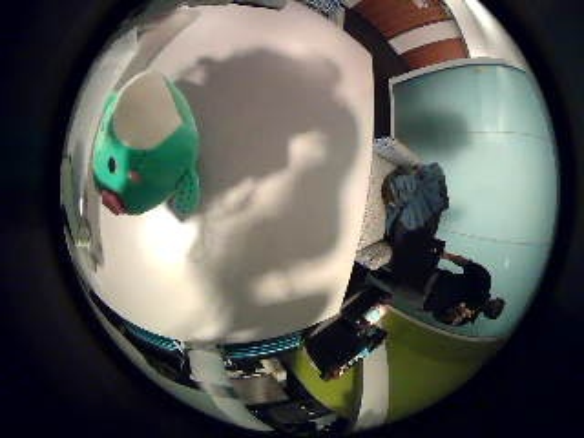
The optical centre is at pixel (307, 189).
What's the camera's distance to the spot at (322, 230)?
23.8 cm
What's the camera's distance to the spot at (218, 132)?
14.2 cm
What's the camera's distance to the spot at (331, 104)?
23.1 cm
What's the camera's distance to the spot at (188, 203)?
9.1 cm
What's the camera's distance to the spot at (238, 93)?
14.8 cm
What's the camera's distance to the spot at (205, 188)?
14.0 cm
